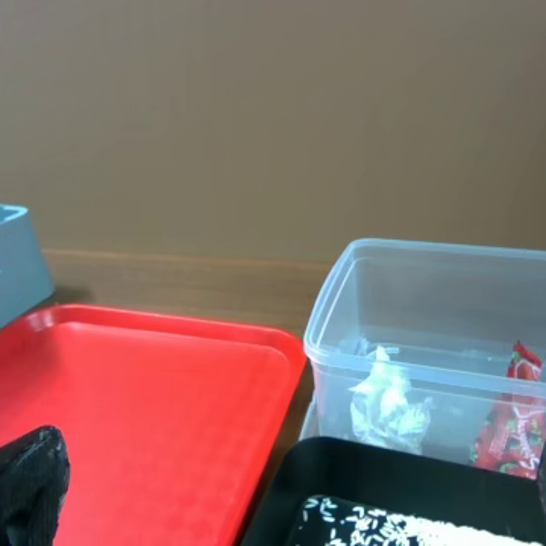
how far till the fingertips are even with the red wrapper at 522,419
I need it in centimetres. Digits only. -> 13.0
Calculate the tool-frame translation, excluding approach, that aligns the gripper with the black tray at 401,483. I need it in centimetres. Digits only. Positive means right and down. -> [+5.7, +16.5]
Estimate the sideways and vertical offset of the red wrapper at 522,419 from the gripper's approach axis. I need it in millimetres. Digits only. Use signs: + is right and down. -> [+114, +105]
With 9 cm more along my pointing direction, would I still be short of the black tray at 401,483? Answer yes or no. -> Yes.
